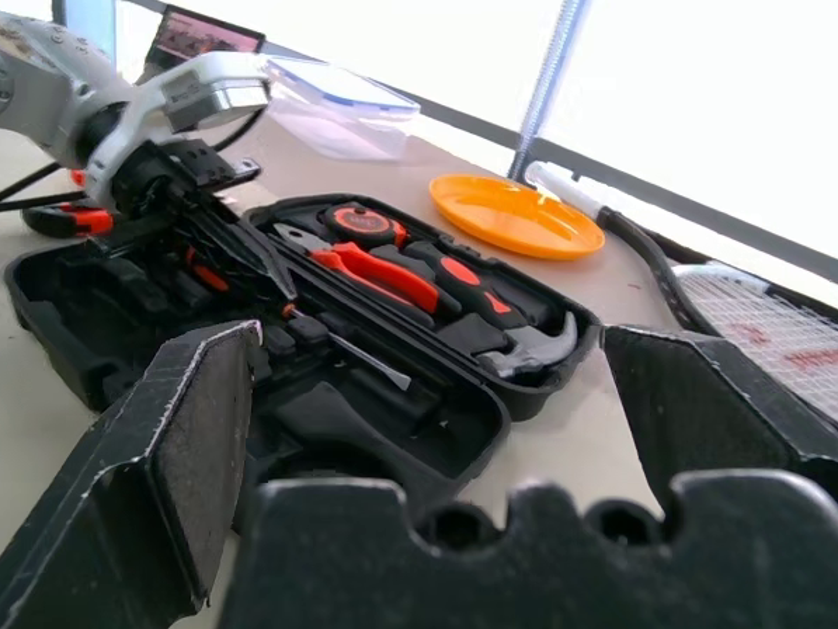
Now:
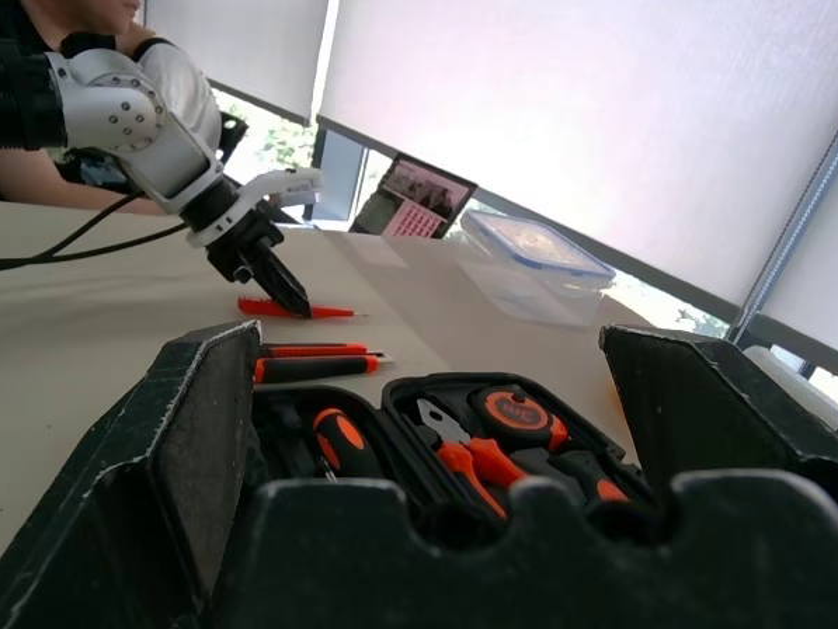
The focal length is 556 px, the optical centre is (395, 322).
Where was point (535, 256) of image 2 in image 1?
[345, 94]
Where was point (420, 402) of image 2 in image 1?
[277, 226]
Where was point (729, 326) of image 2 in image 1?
[513, 151]
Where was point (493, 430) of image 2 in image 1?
[348, 236]
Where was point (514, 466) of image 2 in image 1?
[375, 259]
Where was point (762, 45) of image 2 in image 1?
out of view
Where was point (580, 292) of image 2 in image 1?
[388, 127]
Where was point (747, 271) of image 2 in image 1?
[521, 99]
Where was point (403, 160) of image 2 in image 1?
[175, 13]
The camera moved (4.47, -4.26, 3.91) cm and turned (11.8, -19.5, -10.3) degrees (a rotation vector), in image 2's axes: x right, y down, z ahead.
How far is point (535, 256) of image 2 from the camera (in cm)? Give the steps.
Same point in image 1: (345, 94)
Lens distortion: small
Without the rotation = (345, 94) rotated by (-11.8, 19.5, 10.3) degrees = (565, 225)
Shift in y = 225 − 256 = -31 px
Pixels from centre = 225 − 322 = -97 px
Depth = (focal length × move down − pixels from centre × move ahead) ÷ shift = (556 × (-4.26) − (-97) × 3.91) ÷ (-31) = (-2368.56 − (-379.27)) ÷ (-31) = -1989.29 ÷ (-31) = 64.2 cm
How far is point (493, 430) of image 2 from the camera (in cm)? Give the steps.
Same point in image 1: (348, 236)
Lens distortion: small
Without the rotation = (348, 236) rotated by (-11.8, 19.5, 10.3) degrees = (546, 361)
Shift in y = 361 − 430 = -69 px
Pixels from centre = 361 − 322 = 39 px
Depth = (focal length × move down − pixels from centre × move ahead) ÷ shift = (556 × (-4.26) − 39 × 3.91) ÷ (-69) = (-2368.56 − 152.49) ÷ (-69) = -2521.05 ÷ (-69) = 36.5 cm
